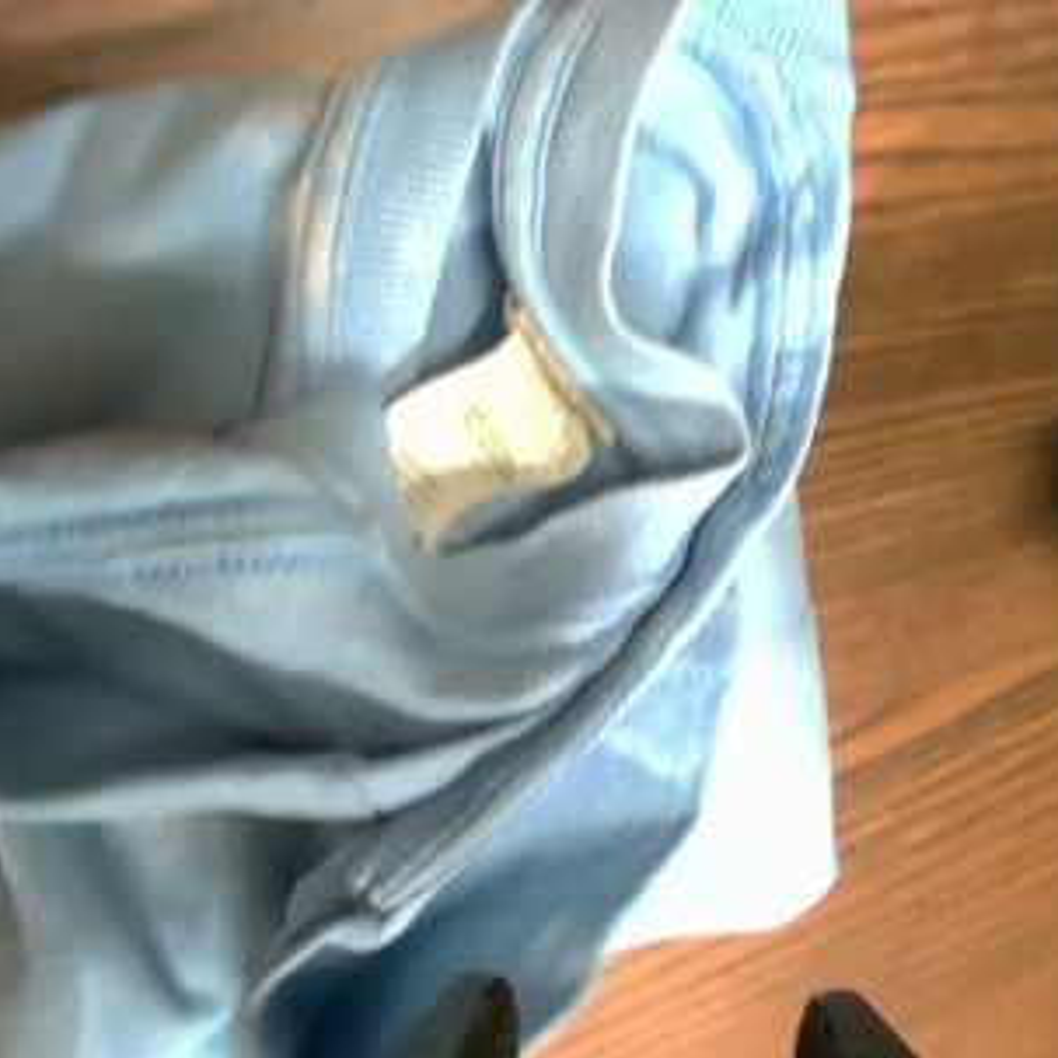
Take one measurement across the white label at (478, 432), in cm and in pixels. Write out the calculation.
Real size ~ 2.1 cm
Endpoints: (445, 378), (514, 490)
Size in pixels = sqrt((514 - 445)**2 + (490 - 378)**2) = 132 px
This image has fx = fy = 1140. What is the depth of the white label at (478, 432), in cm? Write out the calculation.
Depth = focal length * real size / size in pixels = 1140 * 2.1 / 132 = 18.1 cm
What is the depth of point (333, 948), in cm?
18.4
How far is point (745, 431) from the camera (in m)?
0.19
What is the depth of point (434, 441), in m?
0.18
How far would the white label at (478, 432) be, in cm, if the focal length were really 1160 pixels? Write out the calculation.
Depth = focal length * real size / size in pixels = 1160 * 2.1 / 132 = 18.5 cm
